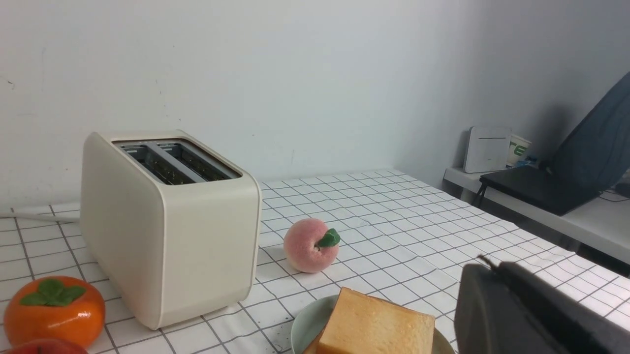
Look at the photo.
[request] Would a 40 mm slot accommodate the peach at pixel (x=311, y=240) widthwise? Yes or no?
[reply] No.
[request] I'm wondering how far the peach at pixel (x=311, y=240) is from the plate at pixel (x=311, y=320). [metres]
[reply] About 0.126 m.
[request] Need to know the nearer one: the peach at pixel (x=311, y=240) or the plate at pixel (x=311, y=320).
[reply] It looks like the plate is nearer.
